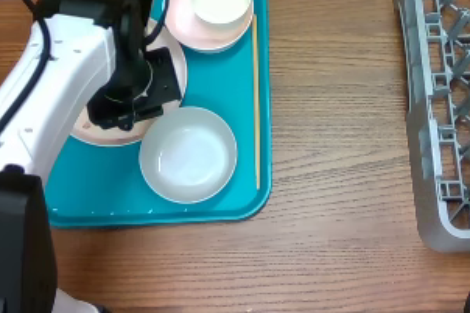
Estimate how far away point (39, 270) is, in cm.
46.1
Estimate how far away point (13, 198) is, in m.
0.428
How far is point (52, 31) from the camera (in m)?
0.568
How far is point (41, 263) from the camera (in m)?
0.462
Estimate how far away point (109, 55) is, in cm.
59.3
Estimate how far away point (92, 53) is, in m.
0.567
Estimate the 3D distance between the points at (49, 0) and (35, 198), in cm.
21.8
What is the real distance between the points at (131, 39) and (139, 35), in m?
0.025
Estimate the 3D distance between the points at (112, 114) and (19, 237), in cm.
33.7
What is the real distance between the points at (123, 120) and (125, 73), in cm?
9.8
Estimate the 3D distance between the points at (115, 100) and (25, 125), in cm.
25.9
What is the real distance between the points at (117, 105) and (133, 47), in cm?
13.9
